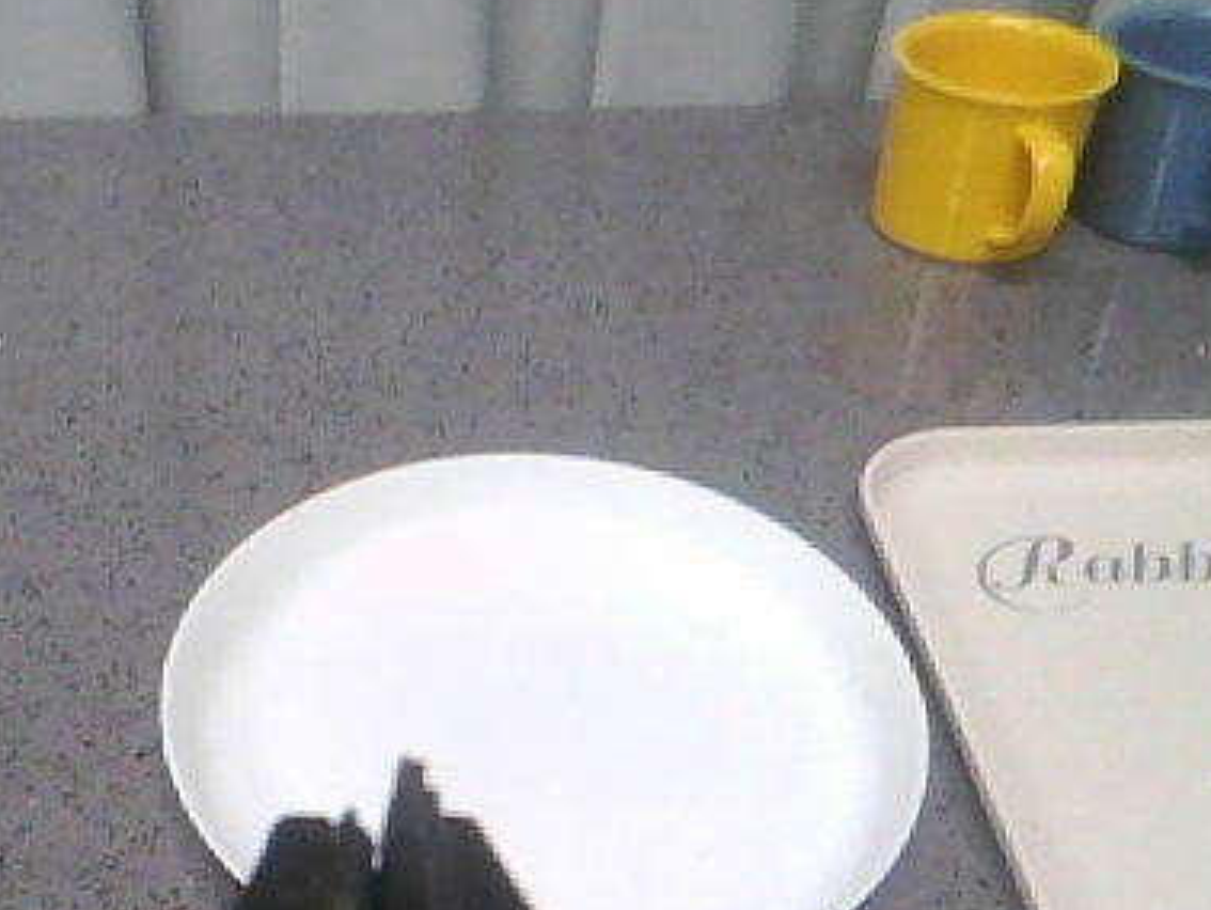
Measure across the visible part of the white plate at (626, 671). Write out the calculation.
Physical span ≈ 18.4 cm
Edge pixels: (204, 588), (909, 833)
Apparent span = √((909 − 204)² + (833 − 588)²) = 746 px
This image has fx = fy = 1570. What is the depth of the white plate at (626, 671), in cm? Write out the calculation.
Depth = focal length × physical span ÷ apparent span = 1570 × 18.4 ÷ 746 = 38.7 cm
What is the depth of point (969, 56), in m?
0.578
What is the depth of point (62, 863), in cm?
37.2
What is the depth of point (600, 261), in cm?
58.3
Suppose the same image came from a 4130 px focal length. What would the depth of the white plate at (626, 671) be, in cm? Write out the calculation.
Depth = focal length × physical span ÷ apparent span = 4130 × 18.4 ÷ 746 = 101.9 cm
